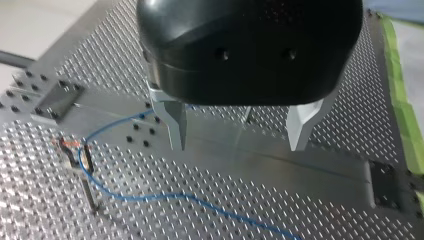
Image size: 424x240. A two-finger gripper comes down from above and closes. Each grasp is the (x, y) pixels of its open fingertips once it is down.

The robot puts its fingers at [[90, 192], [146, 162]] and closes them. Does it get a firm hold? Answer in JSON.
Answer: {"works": false, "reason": "misses"}

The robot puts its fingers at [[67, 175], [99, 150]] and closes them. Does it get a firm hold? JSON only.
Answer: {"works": true}

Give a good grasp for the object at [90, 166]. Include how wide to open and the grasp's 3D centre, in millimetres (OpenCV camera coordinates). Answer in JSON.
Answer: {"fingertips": [[63, 167], [93, 146]], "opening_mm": 39, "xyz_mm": [-155, 31, 346]}

